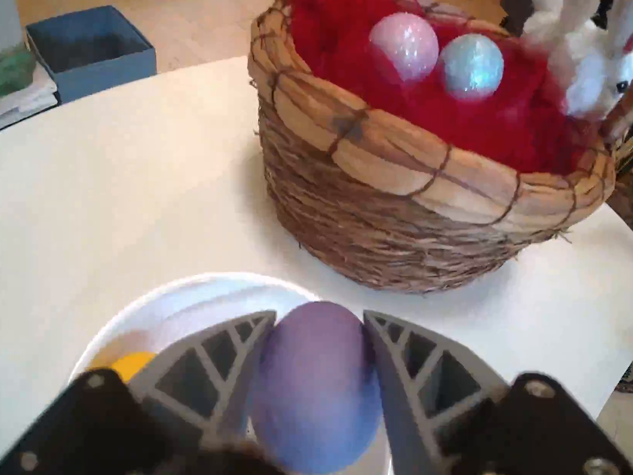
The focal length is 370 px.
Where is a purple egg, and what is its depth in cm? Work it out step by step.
Pixel: (315, 389)
Endpoints: (299, 306), (326, 474)
Span in pixels = √((326 - 299)² + (474 - 306)²) = 170 px
True span ≈ 5.1 cm
Distance from the camera = focal length · true span / span in pixels = 370 · 5.1 / 170 = 11.1 cm
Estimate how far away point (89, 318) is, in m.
0.200
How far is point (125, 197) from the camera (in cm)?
25.4
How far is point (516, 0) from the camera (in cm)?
124.0
